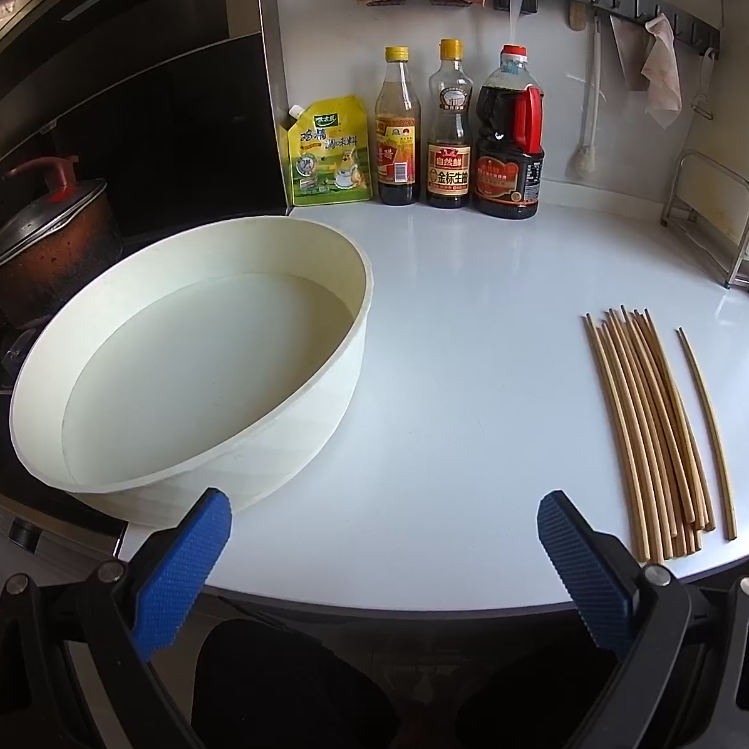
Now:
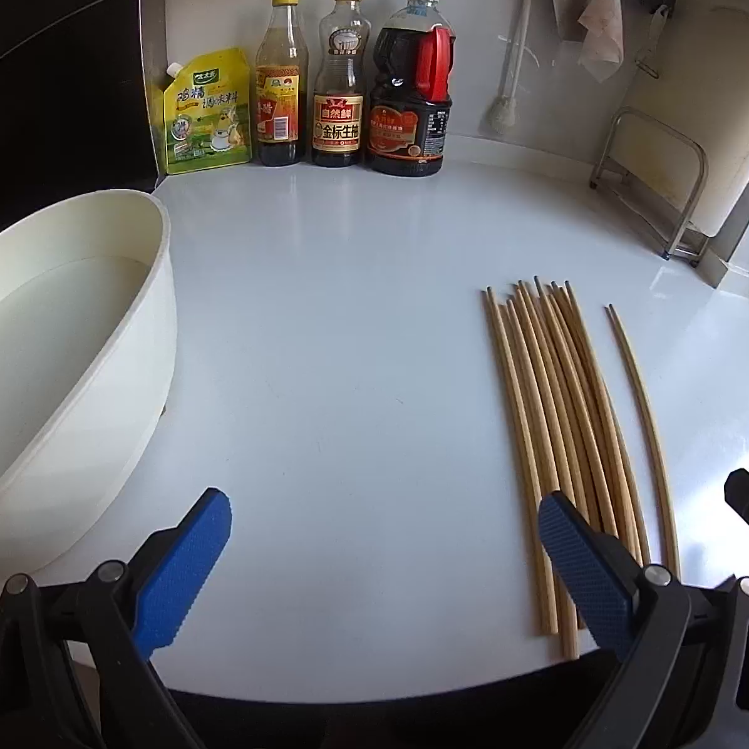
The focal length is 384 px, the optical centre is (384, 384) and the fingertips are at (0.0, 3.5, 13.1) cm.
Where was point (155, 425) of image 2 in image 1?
[338, 424]
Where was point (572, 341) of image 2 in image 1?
[652, 359]
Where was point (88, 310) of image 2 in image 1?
[268, 315]
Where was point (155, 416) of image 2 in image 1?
[340, 417]
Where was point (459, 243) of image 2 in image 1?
[560, 279]
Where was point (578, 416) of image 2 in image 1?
[662, 422]
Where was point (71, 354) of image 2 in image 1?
[259, 349]
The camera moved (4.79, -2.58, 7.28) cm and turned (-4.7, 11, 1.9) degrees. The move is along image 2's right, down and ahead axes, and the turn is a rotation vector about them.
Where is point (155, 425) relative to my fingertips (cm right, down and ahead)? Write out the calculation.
Match in image 1: (338, 424)
Lens distortion: too large to triangulate
Depth by eye ≈ 17.6 cm
Right of the camera ≈ -12.1 cm
Down from the camera ≈ 2.1 cm
Offset = (right, down, depth) - fingertips = (-12.1, 2.1, 17.6) - (0.0, 3.5, 13.1) = (-12.1, -1.4, 4.5) cm
Between the fingers? no
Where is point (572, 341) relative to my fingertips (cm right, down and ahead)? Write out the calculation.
Match in image 1: (652, 359)
Lens distortion: too large to triangulate
Depth by eye ≈ 25.3 cm
Right of the camera ≈ 13.6 cm
Down from the camera ≈ -3.1 cm
Offset = (right, down, depth) - fingertips = (13.6, -3.1, 25.3) - (0.0, 3.5, 13.1) = (13.6, -6.6, 12.2) cm
Between the fingers? no
